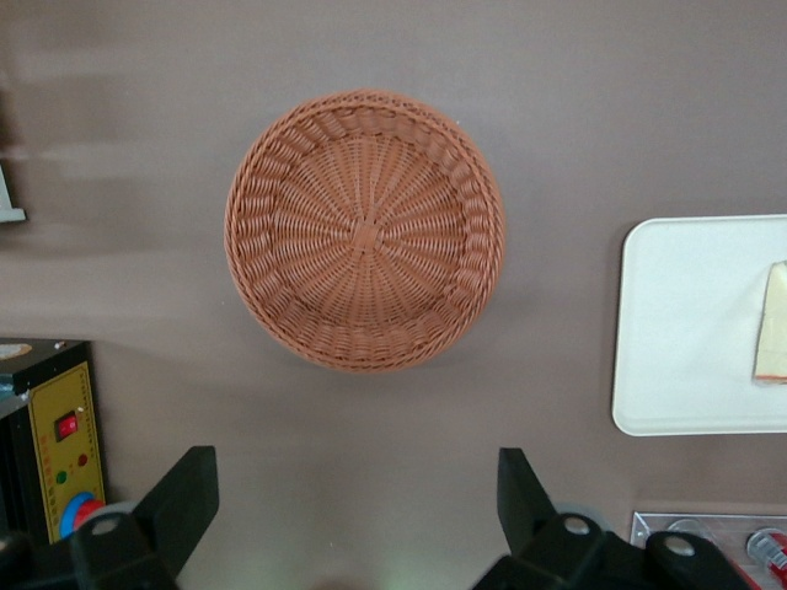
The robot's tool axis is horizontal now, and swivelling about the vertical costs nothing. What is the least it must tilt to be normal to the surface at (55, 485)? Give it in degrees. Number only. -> 1
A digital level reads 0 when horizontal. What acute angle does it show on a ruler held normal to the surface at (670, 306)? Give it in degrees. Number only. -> 90
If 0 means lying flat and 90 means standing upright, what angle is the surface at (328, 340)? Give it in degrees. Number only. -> 53
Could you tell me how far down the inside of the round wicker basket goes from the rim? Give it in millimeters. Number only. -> 47
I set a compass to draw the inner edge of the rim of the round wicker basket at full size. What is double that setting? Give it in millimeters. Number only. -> 275
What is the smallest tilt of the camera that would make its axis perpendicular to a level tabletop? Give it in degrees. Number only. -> 12
